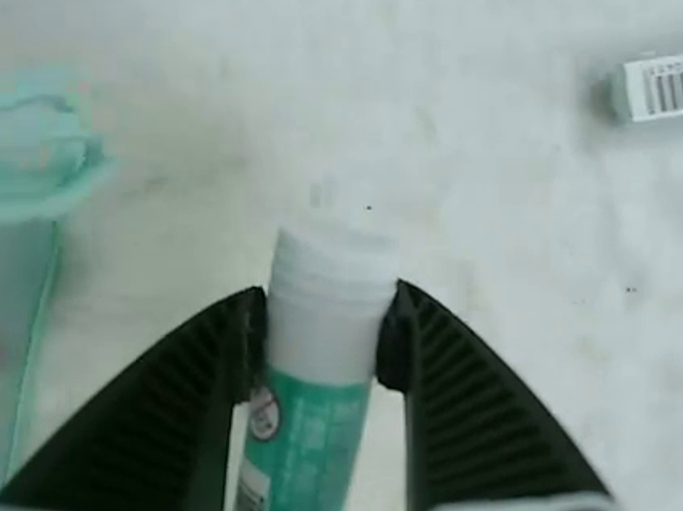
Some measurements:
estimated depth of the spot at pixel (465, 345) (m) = 0.12
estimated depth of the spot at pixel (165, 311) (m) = 0.22
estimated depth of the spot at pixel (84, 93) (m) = 0.22
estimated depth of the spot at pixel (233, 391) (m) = 0.12
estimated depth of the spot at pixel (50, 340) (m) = 0.23
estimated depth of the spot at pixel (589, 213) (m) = 0.20
